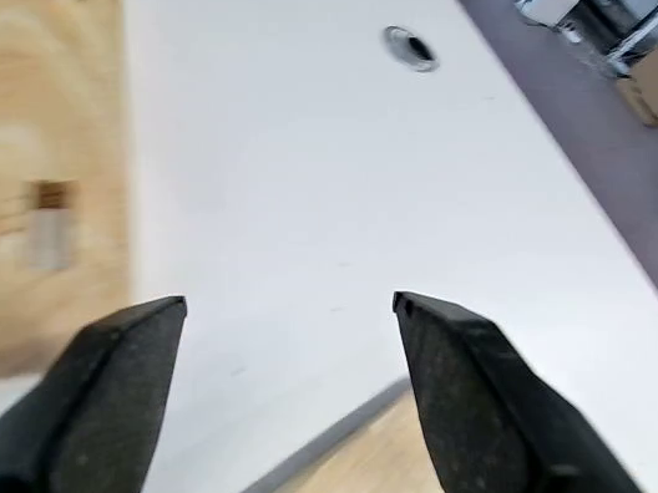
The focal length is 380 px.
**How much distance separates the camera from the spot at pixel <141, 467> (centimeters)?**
7.2 cm

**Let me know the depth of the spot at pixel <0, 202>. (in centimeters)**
12.5 cm

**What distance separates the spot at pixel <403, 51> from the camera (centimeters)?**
33.0 cm

